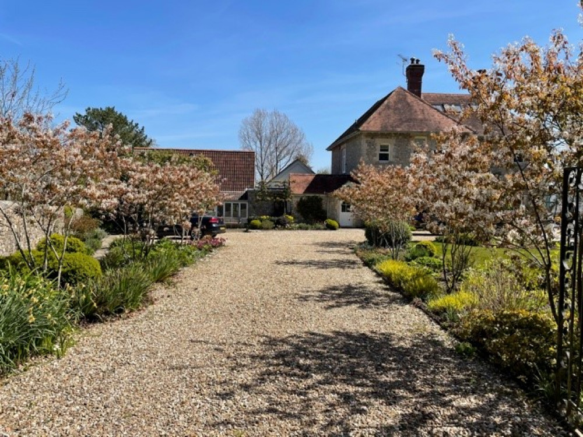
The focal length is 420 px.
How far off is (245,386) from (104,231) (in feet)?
59.0

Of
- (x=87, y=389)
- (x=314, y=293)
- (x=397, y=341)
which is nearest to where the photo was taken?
(x=87, y=389)

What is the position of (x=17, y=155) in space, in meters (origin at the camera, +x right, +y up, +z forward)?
(-4.28, 0.98, 6.54)

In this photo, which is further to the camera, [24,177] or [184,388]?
[24,177]

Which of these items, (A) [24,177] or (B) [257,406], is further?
(A) [24,177]

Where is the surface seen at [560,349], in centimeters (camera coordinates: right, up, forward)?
(232, -113, 360)

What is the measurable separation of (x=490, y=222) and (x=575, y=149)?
1.30 meters

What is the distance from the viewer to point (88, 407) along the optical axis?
3.70 meters

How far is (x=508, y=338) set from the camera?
4.70 meters

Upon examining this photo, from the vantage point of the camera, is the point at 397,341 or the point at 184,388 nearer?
the point at 184,388

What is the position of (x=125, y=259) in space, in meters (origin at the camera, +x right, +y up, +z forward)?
(-4.22, -1.04, 10.60)

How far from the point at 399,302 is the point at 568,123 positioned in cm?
474

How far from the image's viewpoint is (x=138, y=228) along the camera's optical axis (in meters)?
10.5

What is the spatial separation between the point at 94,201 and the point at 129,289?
1.59 meters

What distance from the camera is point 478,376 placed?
4.49 meters

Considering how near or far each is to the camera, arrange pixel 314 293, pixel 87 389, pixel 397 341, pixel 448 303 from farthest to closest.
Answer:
pixel 314 293, pixel 448 303, pixel 397 341, pixel 87 389

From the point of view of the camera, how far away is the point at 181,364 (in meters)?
4.77

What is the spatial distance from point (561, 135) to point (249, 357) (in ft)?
13.5

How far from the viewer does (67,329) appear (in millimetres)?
5480

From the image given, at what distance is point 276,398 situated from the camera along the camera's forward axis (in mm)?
3945

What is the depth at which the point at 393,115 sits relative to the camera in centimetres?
2827

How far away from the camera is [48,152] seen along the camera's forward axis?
658 cm

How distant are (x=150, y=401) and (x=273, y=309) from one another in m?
3.63
